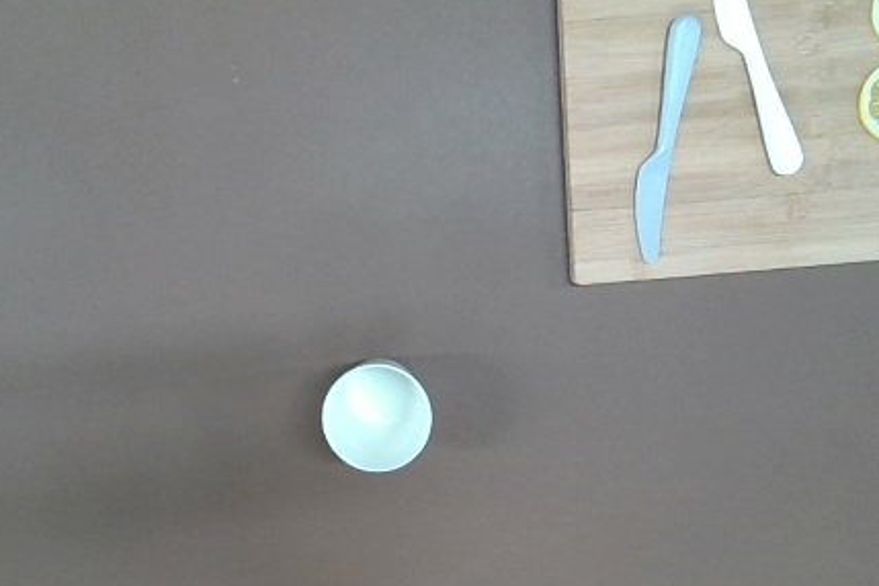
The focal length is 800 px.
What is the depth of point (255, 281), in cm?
61.3
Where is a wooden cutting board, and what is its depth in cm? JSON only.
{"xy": [867, 199], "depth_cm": 58.7}
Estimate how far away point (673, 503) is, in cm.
64.6
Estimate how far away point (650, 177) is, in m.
0.58
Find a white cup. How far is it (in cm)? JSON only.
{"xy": [375, 408], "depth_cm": 58.1}
